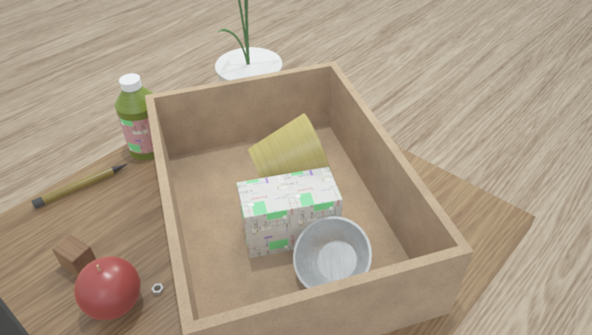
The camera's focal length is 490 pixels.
How far away does the bottle at column 135, row 117 sit from the point where this was shot? I need it in mm. Answer: 735
In this picture, how far from the camera is the cup at column 289, row 150? I need it in mm. Answer: 639
I want to know how far the box at column 285, row 208 is from the marker at column 75, row 186. I need it in mm. Answer: 348
